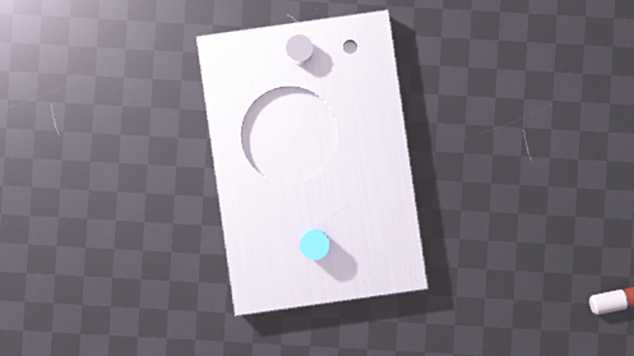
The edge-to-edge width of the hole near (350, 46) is 0.2 in.
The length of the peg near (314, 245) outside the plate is 0.4 in.
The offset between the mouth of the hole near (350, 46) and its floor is 0.2 in.
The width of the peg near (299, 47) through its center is 0.4 in.
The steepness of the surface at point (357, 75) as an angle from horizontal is 0 deg.
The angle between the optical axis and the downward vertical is 1 deg.
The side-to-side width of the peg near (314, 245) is 0.4 in.
